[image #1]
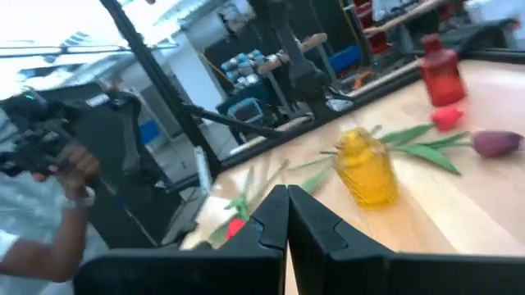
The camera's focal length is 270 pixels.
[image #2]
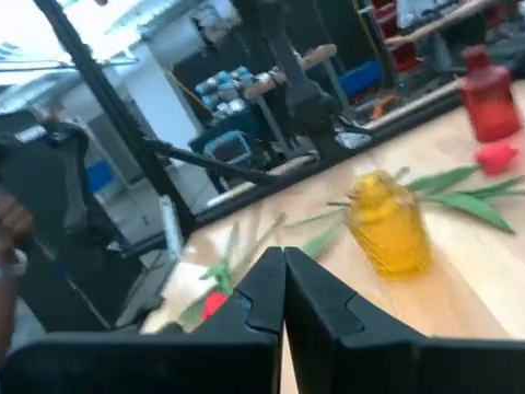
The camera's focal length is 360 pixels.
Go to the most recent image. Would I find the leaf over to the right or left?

right

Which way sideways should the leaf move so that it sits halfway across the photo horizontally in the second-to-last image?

left

